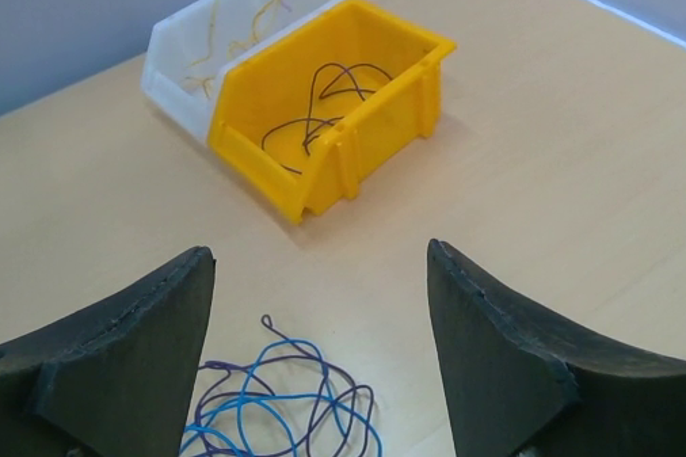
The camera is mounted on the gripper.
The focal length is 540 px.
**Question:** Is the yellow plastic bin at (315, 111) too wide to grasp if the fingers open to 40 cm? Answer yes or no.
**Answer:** No.

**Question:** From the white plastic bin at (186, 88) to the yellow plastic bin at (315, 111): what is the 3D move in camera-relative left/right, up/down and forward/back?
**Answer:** 12.3 cm right, 2.5 cm down, 2.0 cm back.

